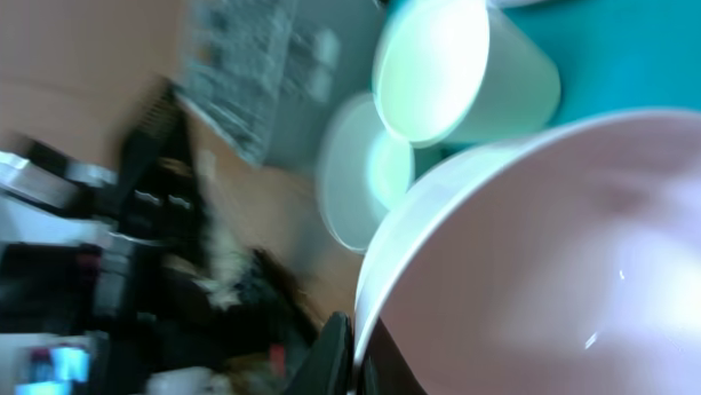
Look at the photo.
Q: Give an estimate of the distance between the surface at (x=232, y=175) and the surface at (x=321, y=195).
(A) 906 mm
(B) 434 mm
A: (B) 434 mm
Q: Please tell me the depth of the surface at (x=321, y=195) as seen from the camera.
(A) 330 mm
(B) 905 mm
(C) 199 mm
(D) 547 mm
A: (A) 330 mm
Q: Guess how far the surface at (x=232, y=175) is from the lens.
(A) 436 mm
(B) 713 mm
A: (B) 713 mm
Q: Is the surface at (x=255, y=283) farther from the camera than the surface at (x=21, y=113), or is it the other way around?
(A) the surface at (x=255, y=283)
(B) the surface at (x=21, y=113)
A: (B) the surface at (x=21, y=113)
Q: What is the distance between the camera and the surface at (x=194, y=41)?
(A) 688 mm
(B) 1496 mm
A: (A) 688 mm
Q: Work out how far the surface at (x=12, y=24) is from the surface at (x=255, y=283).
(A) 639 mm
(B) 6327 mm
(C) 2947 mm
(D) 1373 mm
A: (A) 639 mm
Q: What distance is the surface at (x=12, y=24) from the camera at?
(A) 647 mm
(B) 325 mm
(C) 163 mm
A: (A) 647 mm
